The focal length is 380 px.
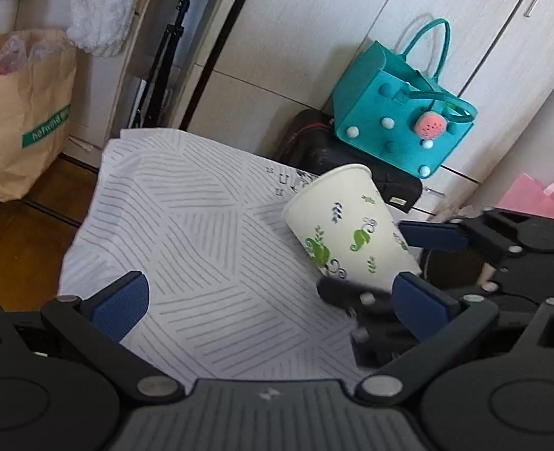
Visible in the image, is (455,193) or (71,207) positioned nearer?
(71,207)

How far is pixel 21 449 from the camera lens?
0.130 ft

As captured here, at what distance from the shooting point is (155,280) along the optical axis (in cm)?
19.1

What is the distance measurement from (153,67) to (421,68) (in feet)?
2.577

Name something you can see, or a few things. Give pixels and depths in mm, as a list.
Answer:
- brown paper bag (11,110): 618 mm
- teal bag (401,115): 767 mm
- cup (345,228): 226 mm

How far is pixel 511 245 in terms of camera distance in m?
0.187

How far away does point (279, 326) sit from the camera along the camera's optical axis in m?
0.213

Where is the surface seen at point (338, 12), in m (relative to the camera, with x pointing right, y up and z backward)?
(0.146, 0.485, -0.776)

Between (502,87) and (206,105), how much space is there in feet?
2.856

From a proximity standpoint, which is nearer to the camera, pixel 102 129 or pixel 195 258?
pixel 195 258

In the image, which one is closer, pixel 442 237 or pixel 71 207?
pixel 442 237

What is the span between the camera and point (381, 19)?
795 mm

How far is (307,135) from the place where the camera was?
848mm

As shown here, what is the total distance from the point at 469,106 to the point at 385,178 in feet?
0.845

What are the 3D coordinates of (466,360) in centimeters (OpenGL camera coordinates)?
(4.2, -3.1, -7.5)

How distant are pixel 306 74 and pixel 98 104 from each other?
1.999 feet

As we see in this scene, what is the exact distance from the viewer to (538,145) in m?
1.043

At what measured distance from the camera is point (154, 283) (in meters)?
0.190
